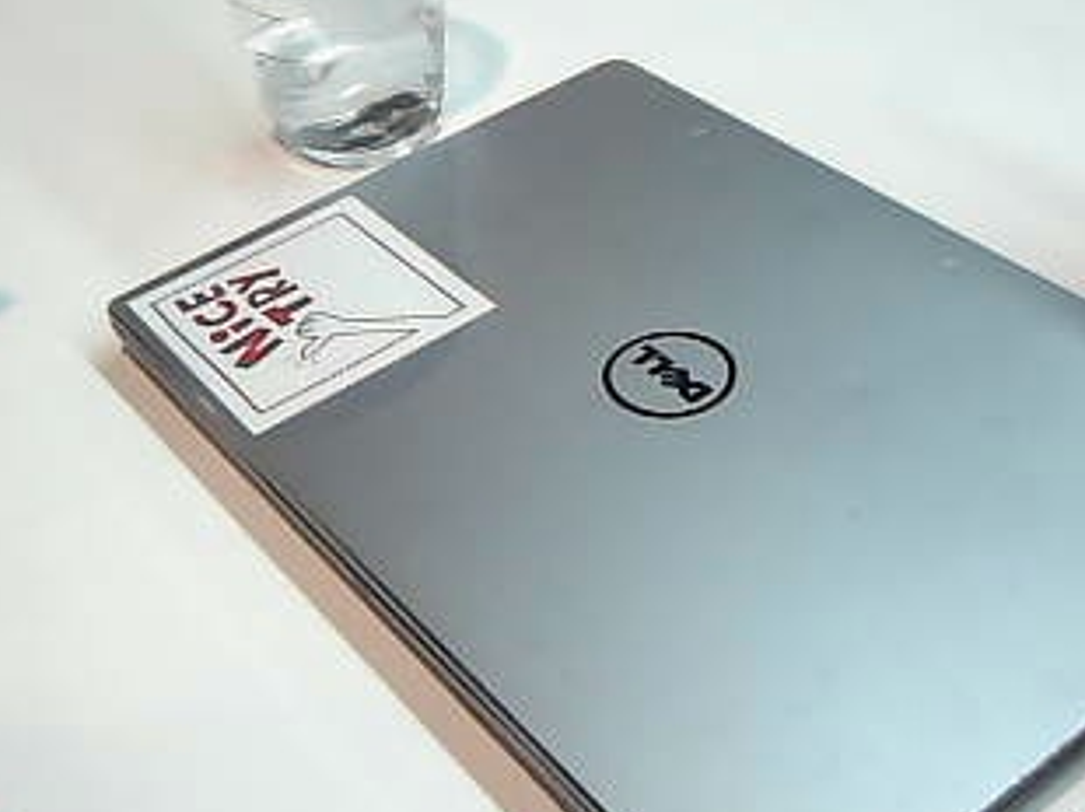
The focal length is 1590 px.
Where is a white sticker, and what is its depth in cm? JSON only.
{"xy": [309, 309], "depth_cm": 52.9}
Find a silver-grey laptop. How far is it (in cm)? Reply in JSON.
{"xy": [792, 519], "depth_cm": 43.4}
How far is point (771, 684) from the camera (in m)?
0.394
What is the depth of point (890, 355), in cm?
47.9
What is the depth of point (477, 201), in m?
0.566
